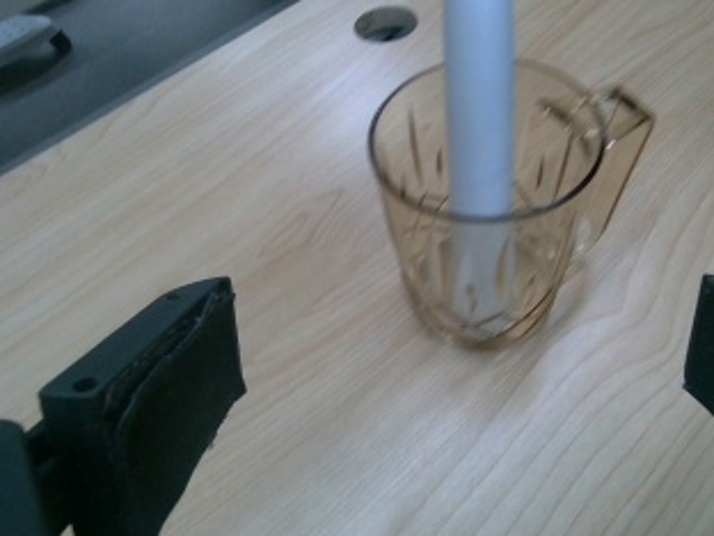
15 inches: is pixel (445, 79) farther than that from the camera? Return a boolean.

false

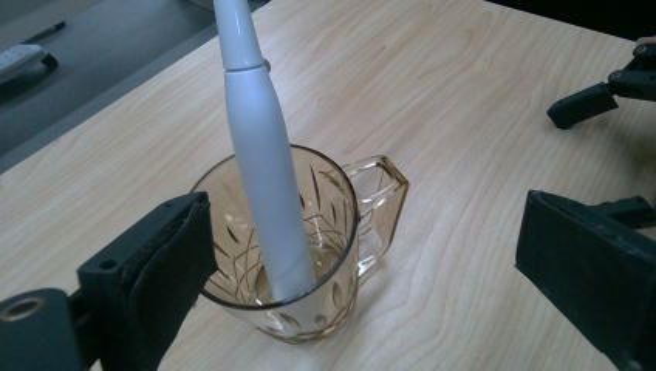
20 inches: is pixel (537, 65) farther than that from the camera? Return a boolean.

false

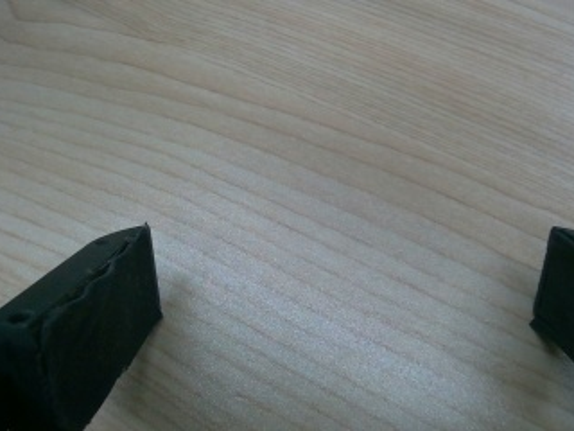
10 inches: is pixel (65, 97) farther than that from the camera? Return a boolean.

false

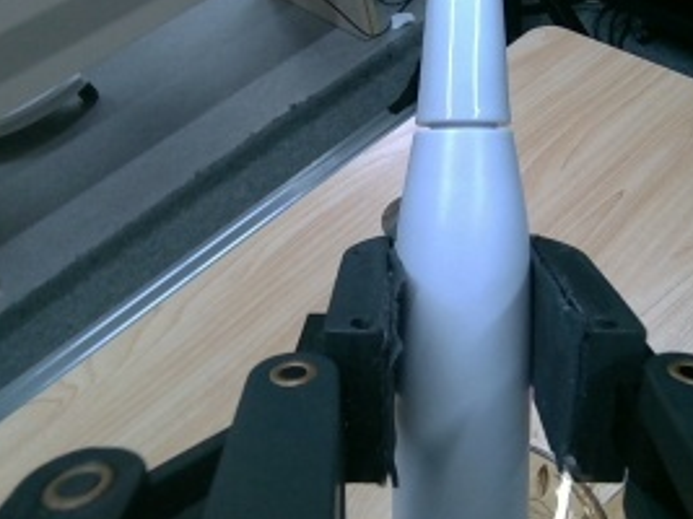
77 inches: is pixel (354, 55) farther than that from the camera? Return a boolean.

false

